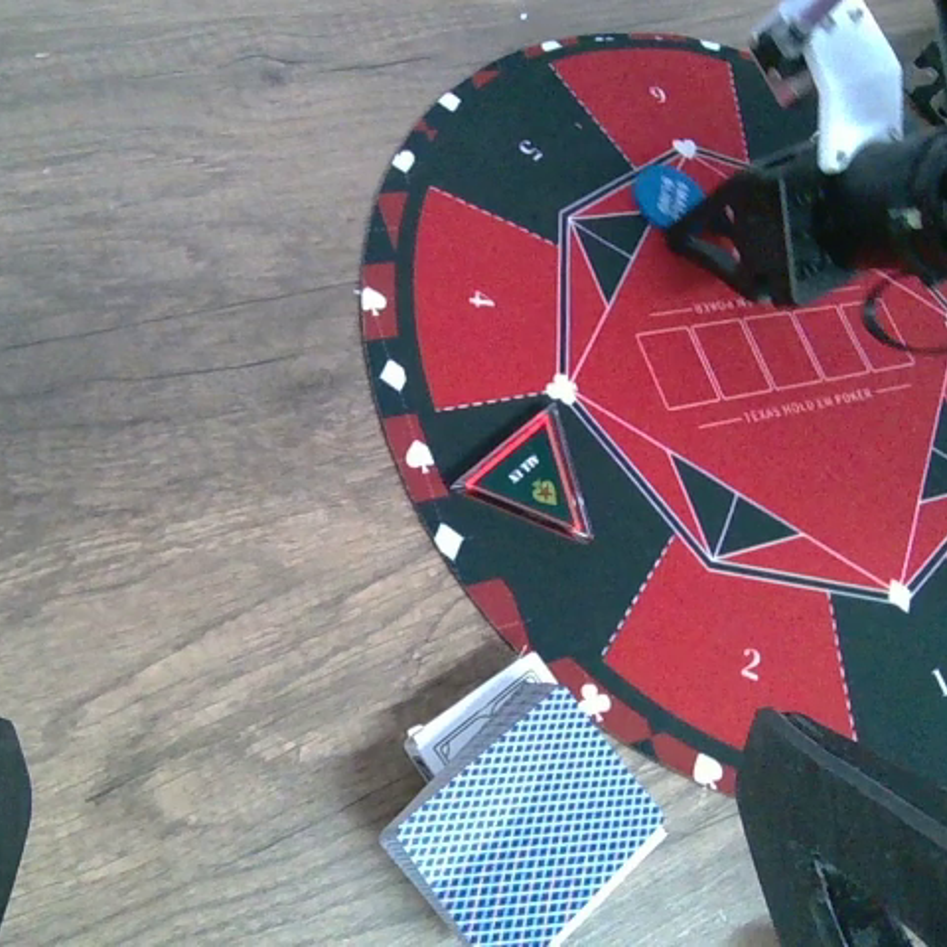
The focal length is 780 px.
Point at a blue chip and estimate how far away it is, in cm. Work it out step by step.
Location: (667, 192)
Opposite edges: (642, 210), (686, 173)
Size in pixels = √((686 − 642)² + (210 − 173)²) = 57 px
Physical size ≈ 3.5 cm
Depth = focal length × physical size ÷ size in pixels = 780 × 3.5 ÷ 57 = 47.9 cm
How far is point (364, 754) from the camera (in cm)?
30.8
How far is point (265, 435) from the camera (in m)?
0.346
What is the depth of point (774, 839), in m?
0.086
